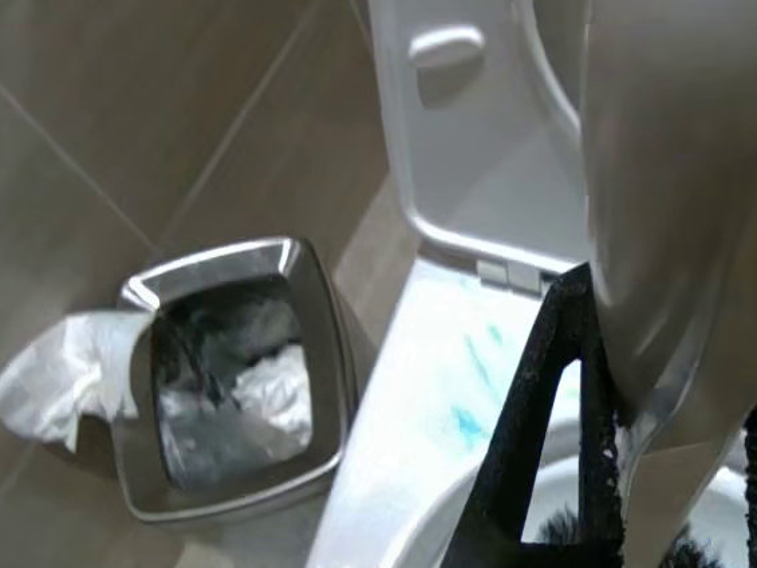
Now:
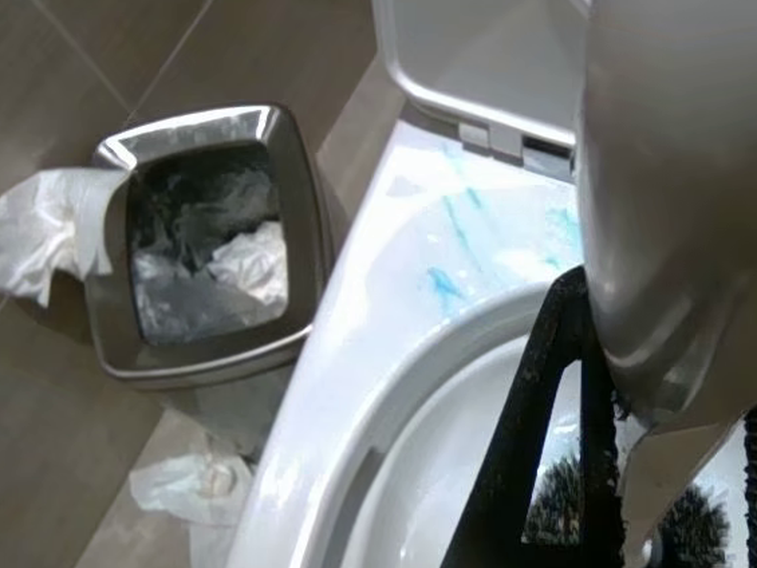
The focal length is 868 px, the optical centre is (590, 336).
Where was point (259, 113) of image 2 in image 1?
[280, 246]
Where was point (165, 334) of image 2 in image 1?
[191, 472]
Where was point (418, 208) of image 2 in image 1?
[440, 346]
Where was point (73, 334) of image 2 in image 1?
[99, 472]
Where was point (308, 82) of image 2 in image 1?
[325, 212]
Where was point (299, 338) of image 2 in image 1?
[328, 469]
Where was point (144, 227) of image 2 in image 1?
[168, 362]
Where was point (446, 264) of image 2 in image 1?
[469, 401]
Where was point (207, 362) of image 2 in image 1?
[234, 500]
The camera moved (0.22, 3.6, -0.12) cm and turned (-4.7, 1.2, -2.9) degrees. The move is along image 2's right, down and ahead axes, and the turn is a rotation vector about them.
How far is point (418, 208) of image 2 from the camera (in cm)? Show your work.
In image 1: (440, 346)
Lens distortion: small
Without the rotation = (440, 346) rotated by (4.7, -1.2, 2.9) degrees = (422, 266)
Parallax in y = 266 - 208 = 58 px
Pixels from centre = 266 - 336 = -70 px
Depth = (focal length * move down - pixels from centre * move ahead) / parallax = (868 * 3.6 - (-70) * (-0.12)) / 58 = (3124.8 - 8.4) / 58 = 3116.4 / 58 = 53.7 cm
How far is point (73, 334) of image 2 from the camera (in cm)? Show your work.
In image 1: (99, 472)
Lens distortion: small
Without the rotation = (99, 472) rotated by (4.7, -1.2, 2.9) degrees = (74, 376)
Parallax in y = 376 - 334 = 42 px
Pixels from centre = 376 - 336 = 40 px
Depth = (focal length * move down - pixels from centre * move ahead) / parallax = (868 * 3.6 - 40 * (-0.12)) / 42 = (3124.8 - (-4.8)) / 42 = 3129.6 / 42 = 74.5 cm
